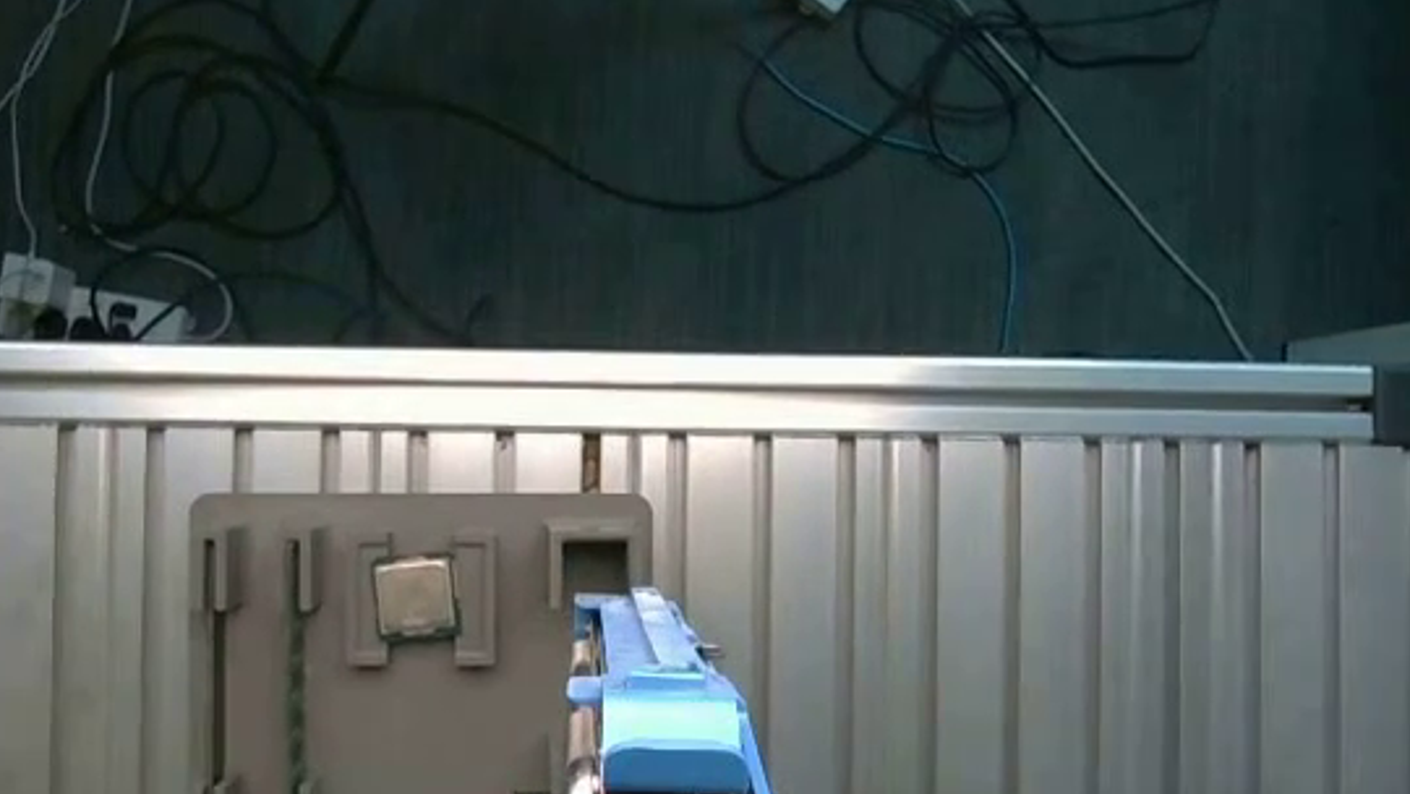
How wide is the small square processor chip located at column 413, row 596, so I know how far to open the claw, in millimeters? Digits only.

33

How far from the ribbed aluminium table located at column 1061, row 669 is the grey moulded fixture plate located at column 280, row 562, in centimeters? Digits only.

36.8

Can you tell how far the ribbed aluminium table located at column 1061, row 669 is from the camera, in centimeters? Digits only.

49.0

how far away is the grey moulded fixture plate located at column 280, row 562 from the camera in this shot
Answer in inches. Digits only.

18.0

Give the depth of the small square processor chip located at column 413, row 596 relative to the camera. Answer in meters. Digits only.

0.456

